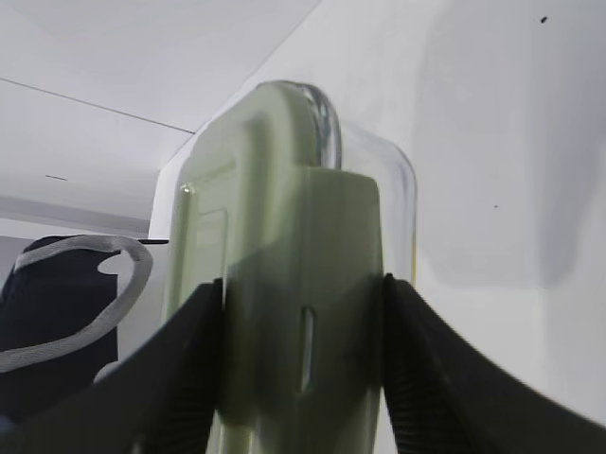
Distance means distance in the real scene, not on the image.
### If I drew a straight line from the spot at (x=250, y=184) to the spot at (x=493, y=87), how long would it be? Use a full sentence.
The Euclidean distance from the spot at (x=250, y=184) to the spot at (x=493, y=87) measures 20.7 cm.

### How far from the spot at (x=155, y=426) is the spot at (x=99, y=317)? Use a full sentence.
The real-world distance between the spot at (x=99, y=317) and the spot at (x=155, y=426) is approximately 34.4 cm.

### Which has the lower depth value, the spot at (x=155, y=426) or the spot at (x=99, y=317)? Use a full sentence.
In the comparison between the spot at (x=155, y=426) and the spot at (x=99, y=317), the closer to the camera is the spot at (x=155, y=426).

